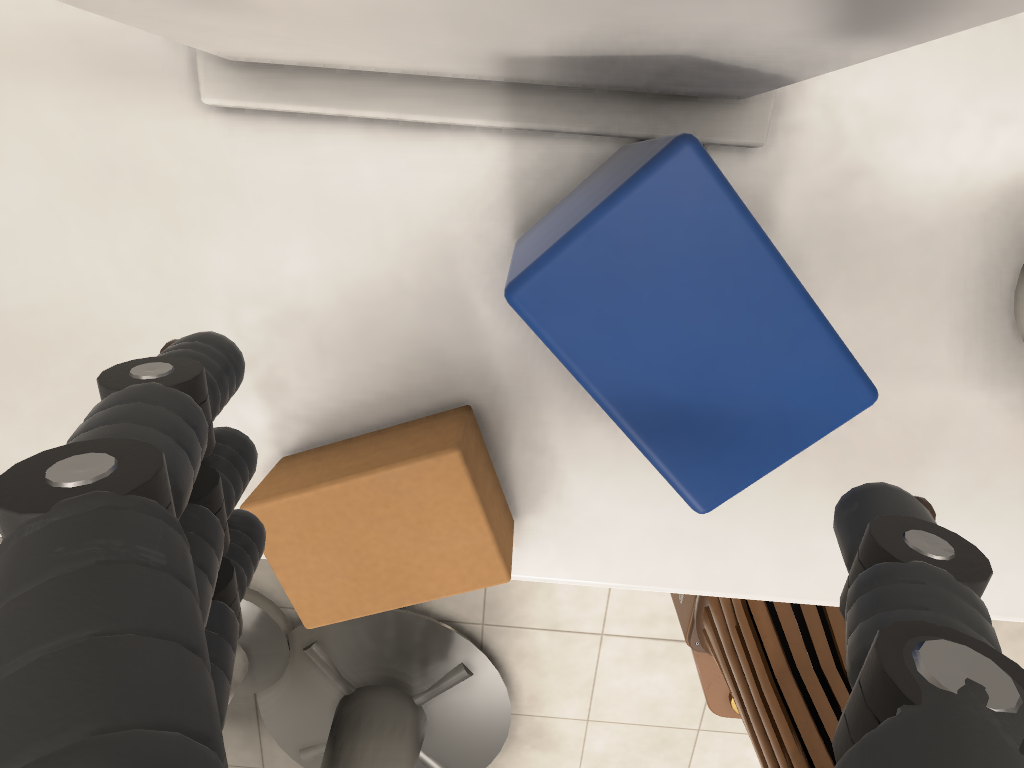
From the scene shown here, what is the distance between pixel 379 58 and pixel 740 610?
107.3 centimetres

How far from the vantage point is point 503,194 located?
308 millimetres

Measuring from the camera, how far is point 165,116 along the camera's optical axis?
30.0 centimetres

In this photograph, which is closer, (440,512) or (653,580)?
(440,512)

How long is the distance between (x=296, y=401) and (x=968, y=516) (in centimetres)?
43.1

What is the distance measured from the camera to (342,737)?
1435 millimetres

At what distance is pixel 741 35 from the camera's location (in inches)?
6.01

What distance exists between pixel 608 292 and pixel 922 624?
13.0cm

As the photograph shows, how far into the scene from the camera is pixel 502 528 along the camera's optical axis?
339mm

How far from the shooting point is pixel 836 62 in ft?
0.579

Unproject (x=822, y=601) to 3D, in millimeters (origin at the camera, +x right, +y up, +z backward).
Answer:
(214, -150, -396)

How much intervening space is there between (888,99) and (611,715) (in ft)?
5.703

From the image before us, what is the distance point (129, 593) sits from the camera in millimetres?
53

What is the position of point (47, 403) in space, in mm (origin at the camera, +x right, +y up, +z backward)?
(-292, -12, -362)

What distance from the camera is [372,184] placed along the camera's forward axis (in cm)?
30.8

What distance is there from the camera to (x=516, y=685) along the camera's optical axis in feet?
5.286

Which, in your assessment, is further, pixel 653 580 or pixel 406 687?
pixel 406 687

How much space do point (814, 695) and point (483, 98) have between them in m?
0.984

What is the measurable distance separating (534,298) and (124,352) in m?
0.286

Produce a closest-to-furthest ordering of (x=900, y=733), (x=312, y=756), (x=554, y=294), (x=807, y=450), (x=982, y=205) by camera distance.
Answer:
(x=900, y=733)
(x=554, y=294)
(x=982, y=205)
(x=807, y=450)
(x=312, y=756)

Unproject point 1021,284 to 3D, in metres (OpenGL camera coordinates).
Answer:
(0.276, 0.054, -0.311)

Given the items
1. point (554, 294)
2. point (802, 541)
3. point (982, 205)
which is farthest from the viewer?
point (802, 541)

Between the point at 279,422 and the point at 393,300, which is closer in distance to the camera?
the point at 393,300
